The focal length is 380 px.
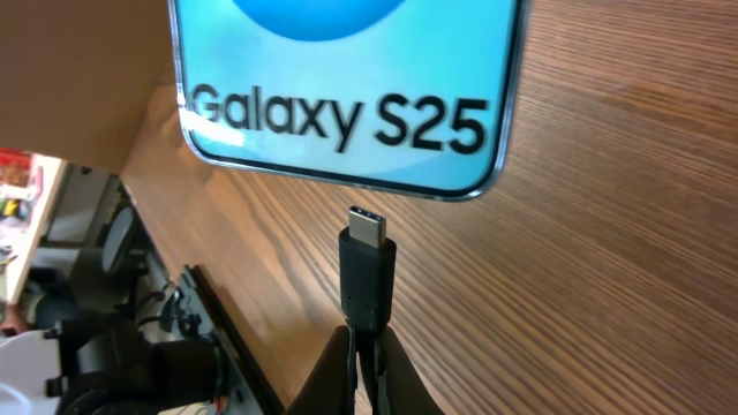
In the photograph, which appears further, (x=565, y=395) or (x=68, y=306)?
(x=68, y=306)

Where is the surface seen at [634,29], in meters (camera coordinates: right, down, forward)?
(0.160, -0.105, 0.219)

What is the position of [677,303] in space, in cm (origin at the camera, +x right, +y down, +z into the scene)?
(15.8, 4.9, 18.7)

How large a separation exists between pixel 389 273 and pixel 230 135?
47mm

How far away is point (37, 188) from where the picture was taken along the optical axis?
5.457 feet

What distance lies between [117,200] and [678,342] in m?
2.262

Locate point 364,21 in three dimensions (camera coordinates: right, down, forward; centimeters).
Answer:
(0.0, -3.1, 6.2)

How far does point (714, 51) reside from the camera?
0.195 m

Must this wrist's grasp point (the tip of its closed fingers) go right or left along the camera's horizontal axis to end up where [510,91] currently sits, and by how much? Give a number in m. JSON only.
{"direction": "right", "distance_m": 0.022}

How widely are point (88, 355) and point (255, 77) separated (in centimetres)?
32.4

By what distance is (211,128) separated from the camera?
8.0 cm

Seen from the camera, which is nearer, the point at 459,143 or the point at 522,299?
the point at 459,143

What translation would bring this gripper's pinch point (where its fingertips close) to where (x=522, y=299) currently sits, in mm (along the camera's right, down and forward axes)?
(99, 23, 138)

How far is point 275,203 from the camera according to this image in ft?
1.343

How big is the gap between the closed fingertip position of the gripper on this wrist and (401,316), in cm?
19.9

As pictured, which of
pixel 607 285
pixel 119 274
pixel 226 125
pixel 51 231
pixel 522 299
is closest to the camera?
pixel 226 125

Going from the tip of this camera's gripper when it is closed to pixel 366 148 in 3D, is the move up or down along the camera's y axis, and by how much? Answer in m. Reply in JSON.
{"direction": "up", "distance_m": 0.045}

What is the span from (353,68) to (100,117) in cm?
78.9

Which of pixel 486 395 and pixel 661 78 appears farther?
pixel 486 395

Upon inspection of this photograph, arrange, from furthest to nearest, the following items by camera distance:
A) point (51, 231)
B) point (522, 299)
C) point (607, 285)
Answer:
1. point (51, 231)
2. point (522, 299)
3. point (607, 285)

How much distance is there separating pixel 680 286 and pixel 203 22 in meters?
0.236

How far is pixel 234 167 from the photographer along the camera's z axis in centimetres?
8.1

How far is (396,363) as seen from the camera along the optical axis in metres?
0.071

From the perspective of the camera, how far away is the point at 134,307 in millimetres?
2226

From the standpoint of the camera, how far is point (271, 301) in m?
0.387

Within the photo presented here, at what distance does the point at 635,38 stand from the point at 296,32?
0.238 meters

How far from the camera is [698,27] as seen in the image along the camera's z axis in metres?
0.201
